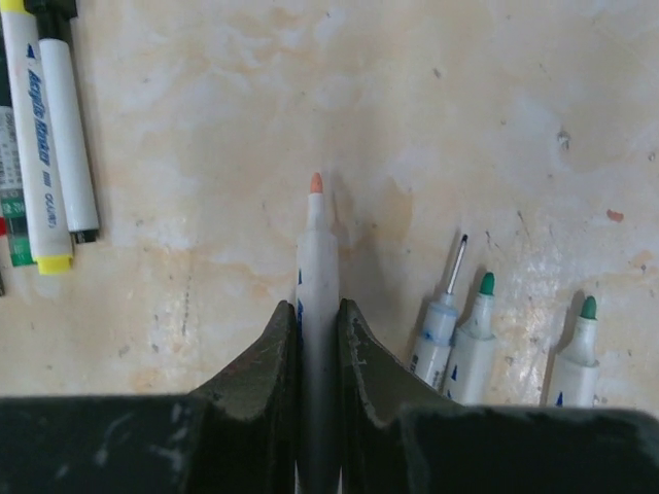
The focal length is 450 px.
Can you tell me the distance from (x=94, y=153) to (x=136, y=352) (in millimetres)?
76

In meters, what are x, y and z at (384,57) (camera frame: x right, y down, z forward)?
(0.018, -0.061, 0.143)

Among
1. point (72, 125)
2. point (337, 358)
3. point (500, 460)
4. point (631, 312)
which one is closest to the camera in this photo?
point (500, 460)

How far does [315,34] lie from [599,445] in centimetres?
14.5

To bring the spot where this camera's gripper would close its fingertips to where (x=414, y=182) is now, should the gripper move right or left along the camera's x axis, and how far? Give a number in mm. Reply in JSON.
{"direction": "right", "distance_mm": 30}

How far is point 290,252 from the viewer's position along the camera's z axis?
154mm

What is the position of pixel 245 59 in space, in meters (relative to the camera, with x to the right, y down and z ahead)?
(-0.029, -0.064, 0.152)

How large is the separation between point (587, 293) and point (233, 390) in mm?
116

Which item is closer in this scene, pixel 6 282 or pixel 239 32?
pixel 239 32

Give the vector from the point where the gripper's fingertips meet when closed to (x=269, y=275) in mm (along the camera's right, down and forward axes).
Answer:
(-19, -12, 7)

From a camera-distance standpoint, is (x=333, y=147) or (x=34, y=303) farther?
(x=34, y=303)

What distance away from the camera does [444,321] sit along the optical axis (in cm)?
14.1

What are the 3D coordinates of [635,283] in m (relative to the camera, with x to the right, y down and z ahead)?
(0.095, 0.011, 0.135)

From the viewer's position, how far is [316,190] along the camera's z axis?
146mm

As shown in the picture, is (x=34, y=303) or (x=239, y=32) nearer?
(x=239, y=32)

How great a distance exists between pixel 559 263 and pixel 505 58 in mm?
66

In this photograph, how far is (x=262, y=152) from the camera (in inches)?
6.04

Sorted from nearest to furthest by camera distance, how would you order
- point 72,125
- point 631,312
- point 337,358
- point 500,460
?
point 500,460
point 337,358
point 631,312
point 72,125

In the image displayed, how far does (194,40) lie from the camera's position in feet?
0.507

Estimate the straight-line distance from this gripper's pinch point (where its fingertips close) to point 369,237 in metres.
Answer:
0.029

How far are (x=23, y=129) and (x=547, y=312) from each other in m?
0.189

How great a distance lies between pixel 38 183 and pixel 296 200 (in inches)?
3.66

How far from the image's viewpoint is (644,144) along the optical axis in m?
0.131

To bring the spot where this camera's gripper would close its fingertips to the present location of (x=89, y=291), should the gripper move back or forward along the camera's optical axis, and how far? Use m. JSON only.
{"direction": "forward", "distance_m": 0.021}

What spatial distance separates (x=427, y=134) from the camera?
14.3cm

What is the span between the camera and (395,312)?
149 millimetres

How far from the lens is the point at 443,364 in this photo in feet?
0.463
